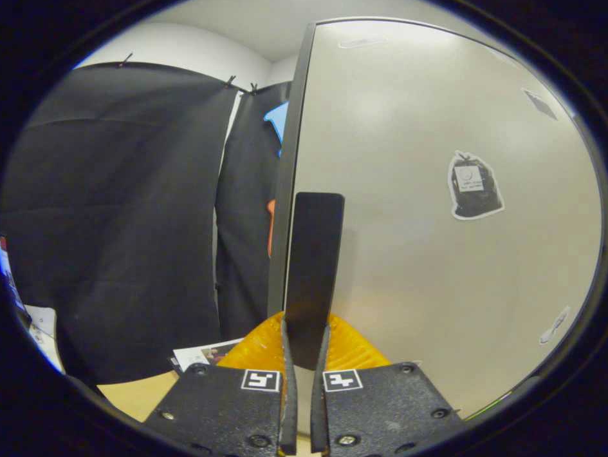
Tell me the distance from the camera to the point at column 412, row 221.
12.0 cm
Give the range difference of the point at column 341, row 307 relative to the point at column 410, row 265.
2.0 cm
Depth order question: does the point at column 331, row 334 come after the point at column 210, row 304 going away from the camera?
no
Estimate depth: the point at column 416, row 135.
11.6 cm
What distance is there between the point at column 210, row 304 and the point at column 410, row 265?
93.0 cm
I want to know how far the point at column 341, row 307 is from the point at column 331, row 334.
3.6 cm
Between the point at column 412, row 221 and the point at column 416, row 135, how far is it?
7.0 cm
